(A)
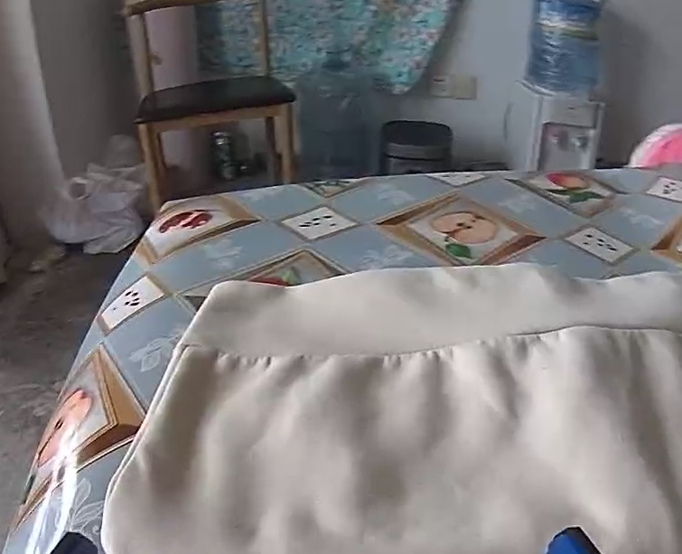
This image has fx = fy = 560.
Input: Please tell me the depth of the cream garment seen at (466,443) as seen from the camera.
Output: 0.276 metres
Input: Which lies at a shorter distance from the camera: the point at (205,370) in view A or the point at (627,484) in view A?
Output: the point at (627,484) in view A
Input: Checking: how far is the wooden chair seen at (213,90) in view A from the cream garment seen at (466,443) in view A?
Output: 1.376 metres
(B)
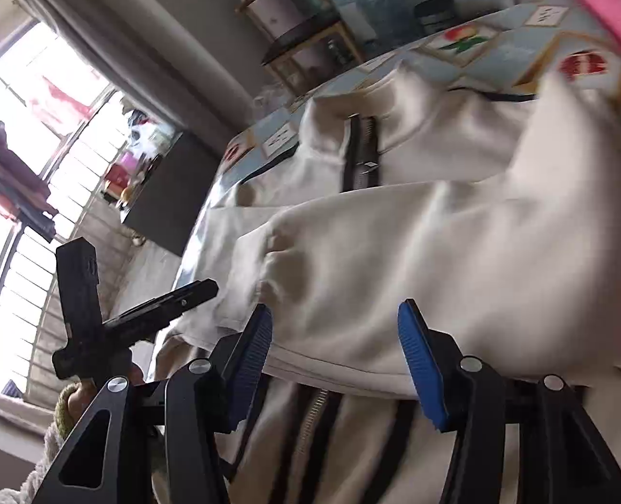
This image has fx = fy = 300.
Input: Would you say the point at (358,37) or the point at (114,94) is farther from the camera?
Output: the point at (114,94)
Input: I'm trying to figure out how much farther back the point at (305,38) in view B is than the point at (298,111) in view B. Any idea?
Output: 0.521 metres
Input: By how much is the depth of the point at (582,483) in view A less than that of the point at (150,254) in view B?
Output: 1.692 metres
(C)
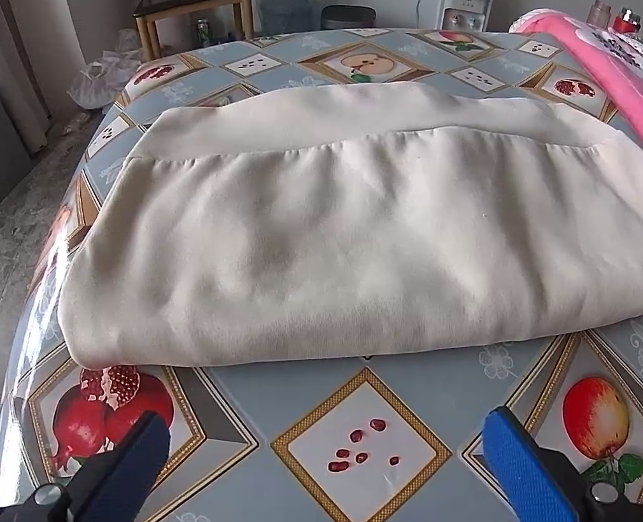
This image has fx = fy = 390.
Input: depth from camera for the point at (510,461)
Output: 0.087 metres
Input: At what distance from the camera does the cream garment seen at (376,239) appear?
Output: 0.232 metres
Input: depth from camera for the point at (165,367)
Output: 0.208 metres
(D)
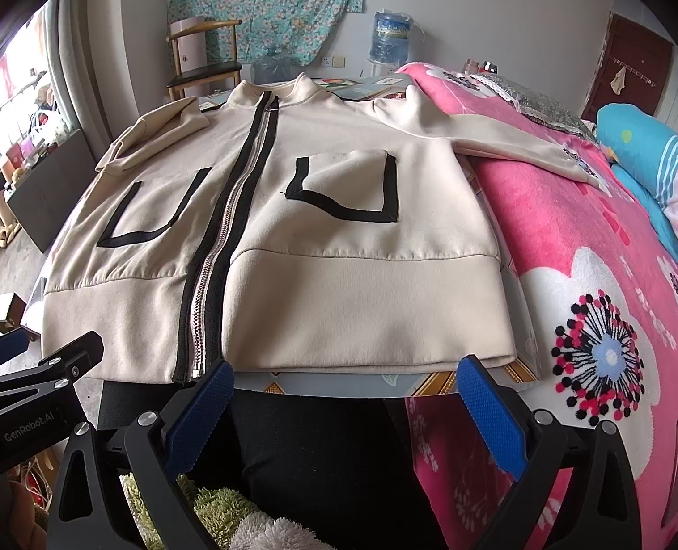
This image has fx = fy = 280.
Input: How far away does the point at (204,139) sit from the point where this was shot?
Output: 0.345 metres
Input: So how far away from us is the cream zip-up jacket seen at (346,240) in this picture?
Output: 0.226 metres
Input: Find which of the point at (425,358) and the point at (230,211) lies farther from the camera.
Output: the point at (230,211)
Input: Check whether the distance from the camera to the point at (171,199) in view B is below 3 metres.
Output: yes
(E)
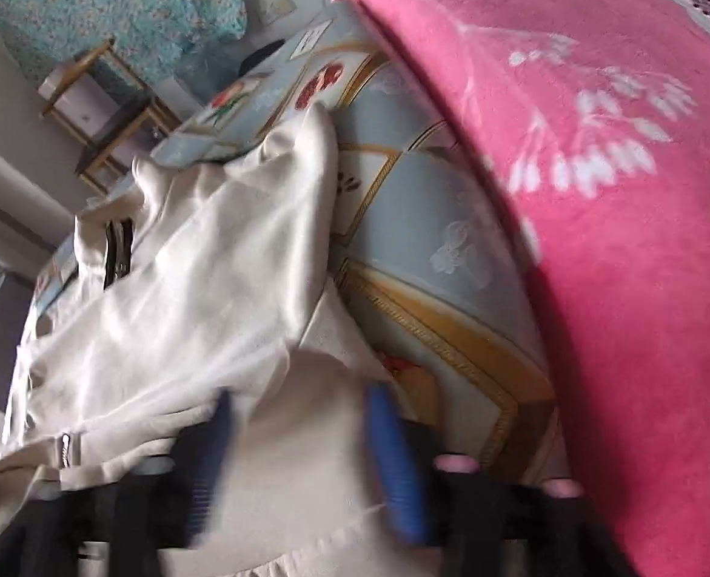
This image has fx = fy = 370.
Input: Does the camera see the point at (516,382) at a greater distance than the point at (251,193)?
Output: no
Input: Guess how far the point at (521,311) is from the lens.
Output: 0.147 metres
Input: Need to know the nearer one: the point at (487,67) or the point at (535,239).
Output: the point at (535,239)
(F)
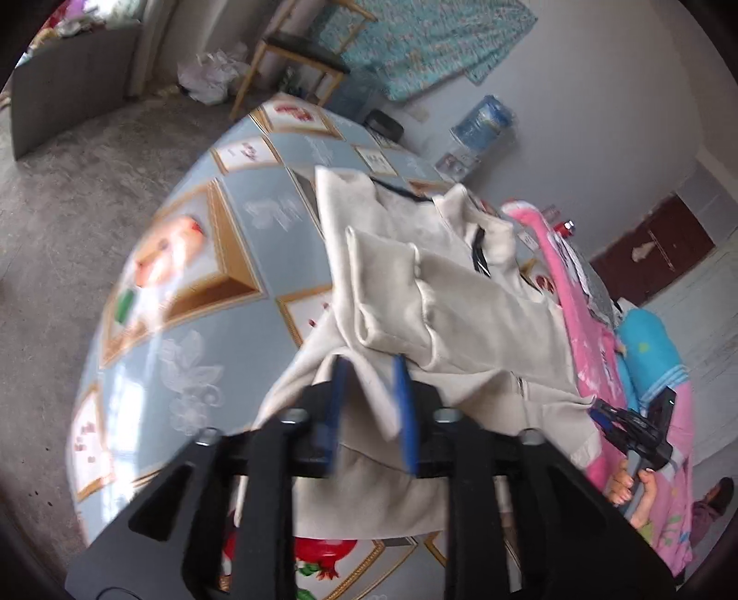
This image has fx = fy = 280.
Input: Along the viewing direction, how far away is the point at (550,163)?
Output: 1.742 metres
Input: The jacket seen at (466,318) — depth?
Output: 0.258 metres
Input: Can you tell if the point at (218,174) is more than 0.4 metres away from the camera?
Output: no
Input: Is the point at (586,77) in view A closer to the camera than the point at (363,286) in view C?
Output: no
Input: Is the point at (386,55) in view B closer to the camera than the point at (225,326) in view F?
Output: no
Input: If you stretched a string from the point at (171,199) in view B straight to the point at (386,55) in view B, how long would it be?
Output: 1.305 metres
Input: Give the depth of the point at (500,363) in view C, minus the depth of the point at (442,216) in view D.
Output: -0.044 metres
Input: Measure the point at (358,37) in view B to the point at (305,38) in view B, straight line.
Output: 0.657 metres
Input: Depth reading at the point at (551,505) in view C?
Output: 0.063 metres
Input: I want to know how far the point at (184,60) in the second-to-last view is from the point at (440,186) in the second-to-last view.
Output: 1.648 metres
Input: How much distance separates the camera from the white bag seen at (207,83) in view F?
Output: 0.886 metres
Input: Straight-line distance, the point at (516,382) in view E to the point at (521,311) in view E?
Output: 0.032 metres
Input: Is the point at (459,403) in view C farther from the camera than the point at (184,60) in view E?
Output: no
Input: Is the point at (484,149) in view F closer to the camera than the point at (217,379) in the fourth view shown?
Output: no
